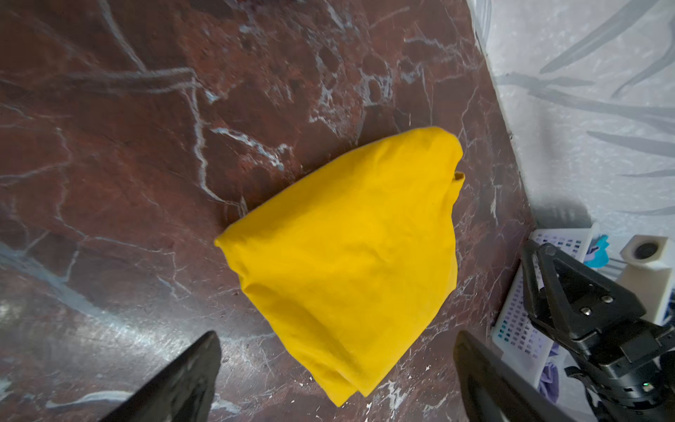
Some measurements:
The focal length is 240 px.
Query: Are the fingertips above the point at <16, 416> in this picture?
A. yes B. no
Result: A
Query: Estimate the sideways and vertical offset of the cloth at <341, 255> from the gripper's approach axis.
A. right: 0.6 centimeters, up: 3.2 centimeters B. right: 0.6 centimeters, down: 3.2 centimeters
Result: B
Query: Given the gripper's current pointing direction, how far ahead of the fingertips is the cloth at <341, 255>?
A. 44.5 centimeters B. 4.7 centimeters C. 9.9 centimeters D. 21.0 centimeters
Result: C
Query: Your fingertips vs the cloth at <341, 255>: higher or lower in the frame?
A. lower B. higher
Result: A
